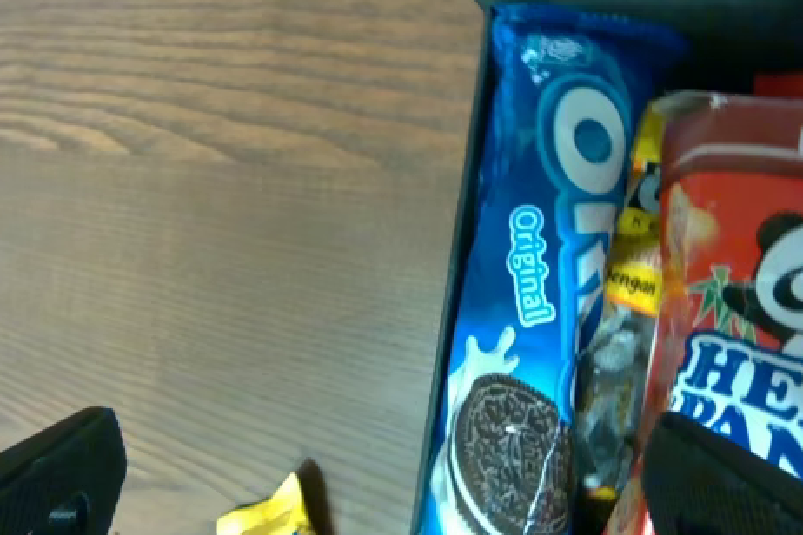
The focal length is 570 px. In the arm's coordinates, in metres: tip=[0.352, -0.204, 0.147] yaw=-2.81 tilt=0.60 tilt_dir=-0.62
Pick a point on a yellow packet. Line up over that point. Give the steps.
Yellow packet: pixel (266, 527)
Spot straight below the gripper: (465, 367)
Offset right in the picture: about -0.114 m
Offset up in the picture: about -0.100 m
Picture right, in the arm's axes = (cos(yaw), sin(yaw)) = (cos(-2.81), sin(-2.81)) = (-0.946, -0.326)
Picture up, in the arm's axes = (-sin(yaw), cos(yaw)) = (0.326, -0.946)
Move = offset right * picture right + offset up * picture up = -0.114 * (-0.946, -0.326) + (-0.100) * (0.326, -0.946) = (0.075, 0.132) m
Target = tip + move = (0.352, -0.204) + (0.075, 0.132) = (0.427, -0.072) m
Length of the move = sqrt(0.075^2 + 0.132^2) = 0.152 m
Lined up already (within 0.02 m)? 0.152 >= 0.02, so no
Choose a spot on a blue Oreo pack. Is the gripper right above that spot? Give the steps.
Blue Oreo pack: pixel (584, 61)
Spot straight below the gripper: (465, 367)
Offset right in the picture: about 0.032 m
Offset up in the picture: about 0.089 m
Picture right, in the arm's axes = (cos(yaw), sin(yaw)) = (cos(-2.81), sin(-2.81)) = (-0.946, -0.326)
Picture up, in the arm's axes = (-sin(yaw), cos(yaw)) = (0.326, -0.946)
Move = offset right * picture right + offset up * picture up = 0.032 * (-0.946, -0.326) + 0.089 * (0.326, -0.946) = (-0.001, -0.095) m
Target = tip + move = (0.352, -0.204) + (-0.001, -0.095) = (0.351, -0.299) m
Length of the move = sqrt((-0.001)^2 + (-0.095)^2) = 0.095 m
Lined up (within 0.02 m)? 0.095 >= 0.02, so no
